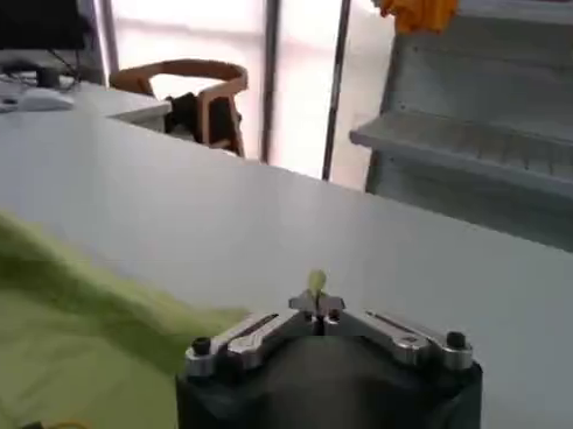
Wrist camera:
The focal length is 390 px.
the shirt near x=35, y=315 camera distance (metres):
0.316
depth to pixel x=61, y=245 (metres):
0.342
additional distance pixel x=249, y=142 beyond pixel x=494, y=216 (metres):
0.826
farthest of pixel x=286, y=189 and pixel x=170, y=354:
pixel x=286, y=189
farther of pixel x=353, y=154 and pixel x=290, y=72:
pixel x=290, y=72
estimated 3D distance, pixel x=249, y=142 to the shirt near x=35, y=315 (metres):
1.880
